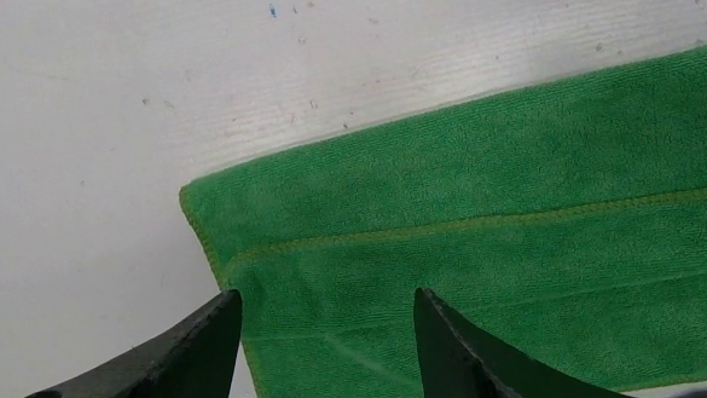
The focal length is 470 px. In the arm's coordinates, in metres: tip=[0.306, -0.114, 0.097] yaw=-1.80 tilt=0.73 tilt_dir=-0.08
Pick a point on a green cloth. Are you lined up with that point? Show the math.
Green cloth: at (562, 209)
Going straight down, the gripper lands at: (358, 247)
Error right in the image ~ 0.093 m
Error up in the image ~ 0.020 m
Image right, in the arm's axes = (cos(yaw), sin(yaw)) = (cos(-1.80), sin(-1.80)) = (-0.227, -0.974)
Image up, in the arm's axes = (-sin(yaw), cos(yaw)) = (0.974, -0.227)
Move = error right * image right + error up * image up = 0.093 * (-0.227, -0.974) + 0.020 * (0.974, -0.227) = (-0.002, -0.095) m
Target = tip + move = (0.306, -0.114) + (-0.002, -0.095) = (0.304, -0.209) m
Distance to move = sqrt((-0.002)**2 + (-0.095)**2) = 0.095 m
Lined up (within 0.02 m)? 0.095 >= 0.02, so no
